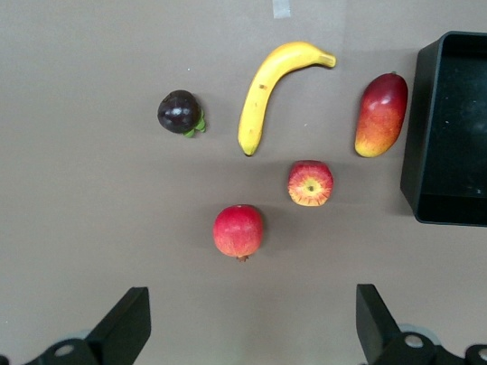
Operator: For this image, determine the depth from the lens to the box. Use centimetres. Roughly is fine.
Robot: 47
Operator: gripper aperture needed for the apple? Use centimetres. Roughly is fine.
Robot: 6
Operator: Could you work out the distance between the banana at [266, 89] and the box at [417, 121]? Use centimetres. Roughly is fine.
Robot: 21
